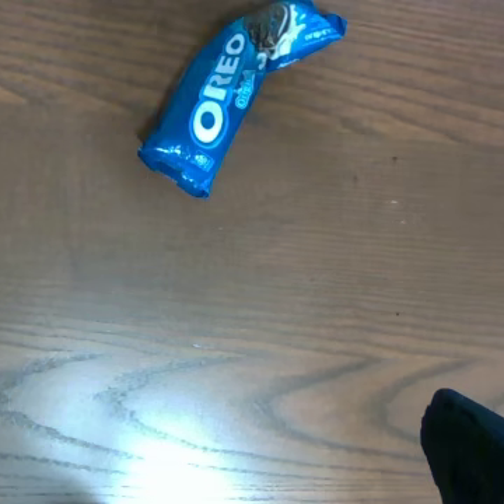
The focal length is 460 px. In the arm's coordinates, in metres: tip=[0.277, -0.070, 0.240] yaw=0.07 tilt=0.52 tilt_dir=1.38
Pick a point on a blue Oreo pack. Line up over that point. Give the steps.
Blue Oreo pack: at (268, 39)
Spot straight below the gripper: (153, 310)
Gap right in the picture ≈ 0.074 m
Gap up in the picture ≈ 0.192 m
Picture right, in the arm's axes = (cos(yaw), sin(yaw)) = (cos(0.07), sin(0.07)) = (0.998, 0.070)
Picture up, in the arm's axes = (-sin(yaw), cos(yaw)) = (-0.070, 0.998)
Move = gap right × picture right + gap up × picture up = 0.074 × (0.998, 0.070) + 0.192 × (-0.070, 0.998) = (0.060, 0.197) m
Goal = tip + move = (0.277, -0.070) + (0.060, 0.197) = (0.337, 0.127) m
Distance to move = √(0.060² + 0.197²) = 0.206 m
Already lined up (within 0.02 m)? 0.206 ≥ 0.02, so no
